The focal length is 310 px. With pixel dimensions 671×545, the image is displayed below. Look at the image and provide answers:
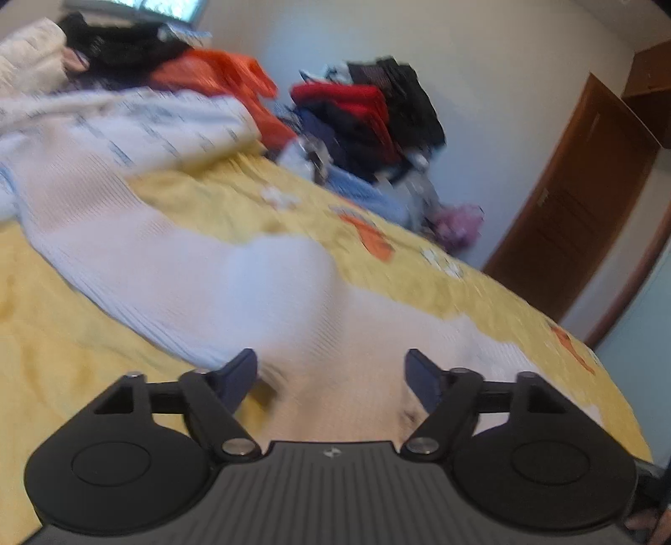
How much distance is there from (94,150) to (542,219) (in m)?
2.33

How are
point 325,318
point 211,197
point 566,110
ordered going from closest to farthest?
1. point 325,318
2. point 211,197
3. point 566,110

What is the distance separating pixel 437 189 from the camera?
2.03 meters

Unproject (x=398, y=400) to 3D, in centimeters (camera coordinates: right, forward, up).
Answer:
(5.3, 23.0, -9.5)

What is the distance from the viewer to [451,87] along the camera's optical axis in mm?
1743

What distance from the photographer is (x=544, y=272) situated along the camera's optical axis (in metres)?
1.89

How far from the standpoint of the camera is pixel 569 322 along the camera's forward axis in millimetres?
1866

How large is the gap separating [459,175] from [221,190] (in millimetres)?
1987

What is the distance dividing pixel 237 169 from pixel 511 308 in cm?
57.6

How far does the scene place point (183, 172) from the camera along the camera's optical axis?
36.7cm

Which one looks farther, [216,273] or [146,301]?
[216,273]

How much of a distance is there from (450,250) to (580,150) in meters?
1.27

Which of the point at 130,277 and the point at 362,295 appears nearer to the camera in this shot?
the point at 130,277

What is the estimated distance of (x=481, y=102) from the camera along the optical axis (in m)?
1.72

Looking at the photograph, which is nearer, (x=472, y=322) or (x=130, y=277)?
(x=130, y=277)

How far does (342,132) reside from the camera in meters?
1.43

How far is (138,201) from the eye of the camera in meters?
0.28

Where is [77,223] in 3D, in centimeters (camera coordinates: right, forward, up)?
(-23.2, 21.4, 5.1)

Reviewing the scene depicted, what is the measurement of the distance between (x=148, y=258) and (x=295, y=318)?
13.8cm

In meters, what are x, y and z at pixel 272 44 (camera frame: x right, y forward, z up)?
(-0.462, 1.953, 1.883)

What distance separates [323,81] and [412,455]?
190.4 centimetres

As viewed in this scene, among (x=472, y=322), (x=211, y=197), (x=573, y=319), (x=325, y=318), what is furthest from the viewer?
(x=573, y=319)

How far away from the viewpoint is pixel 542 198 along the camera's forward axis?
1740 mm
